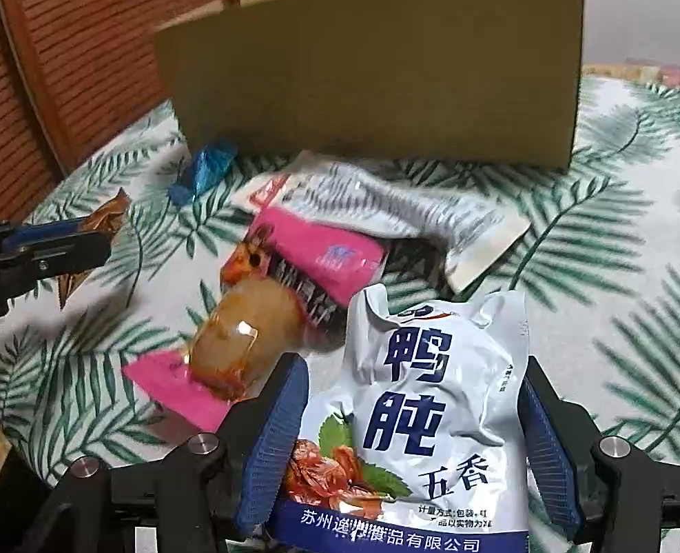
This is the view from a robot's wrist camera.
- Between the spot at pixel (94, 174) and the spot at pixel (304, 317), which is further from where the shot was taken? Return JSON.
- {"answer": "spot at pixel (94, 174)"}
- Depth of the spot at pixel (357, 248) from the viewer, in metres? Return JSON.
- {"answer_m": 0.187}
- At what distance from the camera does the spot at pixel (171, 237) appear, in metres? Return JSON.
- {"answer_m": 0.274}
